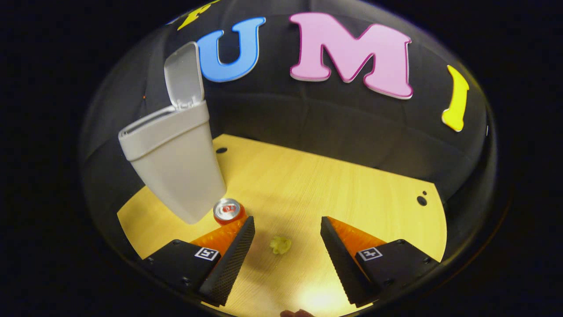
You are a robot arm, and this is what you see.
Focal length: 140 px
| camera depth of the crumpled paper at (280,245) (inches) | 9.8 |
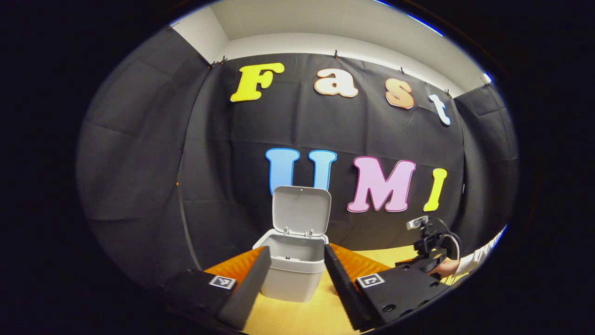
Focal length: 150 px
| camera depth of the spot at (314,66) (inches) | 25.7 |
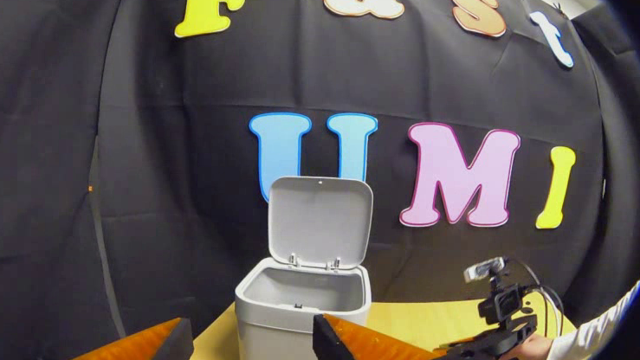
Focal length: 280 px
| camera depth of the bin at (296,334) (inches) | 14.1 |
